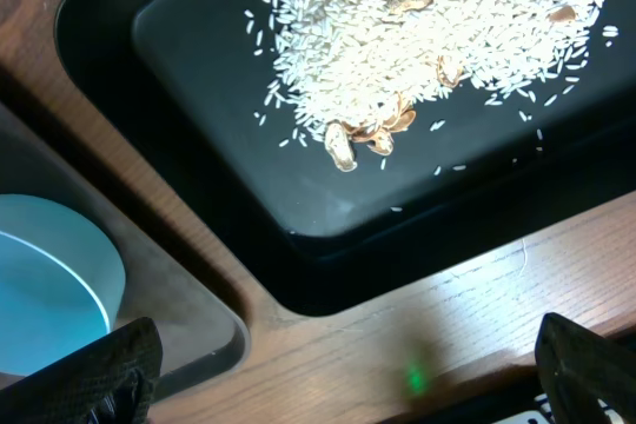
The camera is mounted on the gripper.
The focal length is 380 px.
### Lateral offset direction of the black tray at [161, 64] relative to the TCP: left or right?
left

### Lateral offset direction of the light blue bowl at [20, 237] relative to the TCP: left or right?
left

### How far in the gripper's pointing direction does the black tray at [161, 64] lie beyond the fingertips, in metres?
0.124

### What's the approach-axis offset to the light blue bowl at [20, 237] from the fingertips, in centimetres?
9.0

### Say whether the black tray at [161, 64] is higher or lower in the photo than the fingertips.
higher

